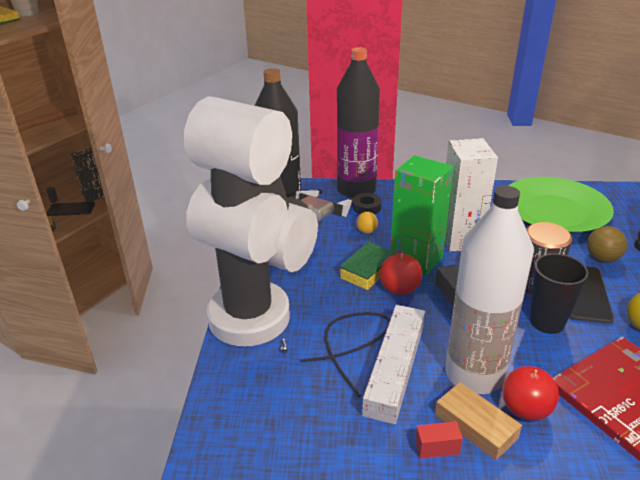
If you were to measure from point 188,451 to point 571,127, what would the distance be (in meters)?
3.11

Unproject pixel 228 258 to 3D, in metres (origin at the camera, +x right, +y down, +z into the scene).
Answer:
(-0.135, 0.027, 0.901)

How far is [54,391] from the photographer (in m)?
1.86

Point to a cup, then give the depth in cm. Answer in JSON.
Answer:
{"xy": [554, 294], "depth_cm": 92.0}

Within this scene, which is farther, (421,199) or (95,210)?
(95,210)

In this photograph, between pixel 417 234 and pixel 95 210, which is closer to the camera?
pixel 417 234

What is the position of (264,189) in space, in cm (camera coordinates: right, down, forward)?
(-7.9, -7.2, 87.2)

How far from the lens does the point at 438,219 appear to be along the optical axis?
3.477 feet

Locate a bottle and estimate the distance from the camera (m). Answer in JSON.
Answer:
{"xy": [489, 295], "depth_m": 0.774}

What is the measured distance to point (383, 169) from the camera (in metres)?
2.59

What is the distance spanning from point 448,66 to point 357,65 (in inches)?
101.64

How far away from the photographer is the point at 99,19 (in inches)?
129.38

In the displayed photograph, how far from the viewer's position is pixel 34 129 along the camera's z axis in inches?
75.14

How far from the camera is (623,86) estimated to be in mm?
3113

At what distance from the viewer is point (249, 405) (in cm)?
86.8

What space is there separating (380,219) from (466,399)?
0.51 metres

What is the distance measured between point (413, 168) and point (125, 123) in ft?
9.31

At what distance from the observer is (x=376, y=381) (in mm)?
851

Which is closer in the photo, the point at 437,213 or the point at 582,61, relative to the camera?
the point at 437,213
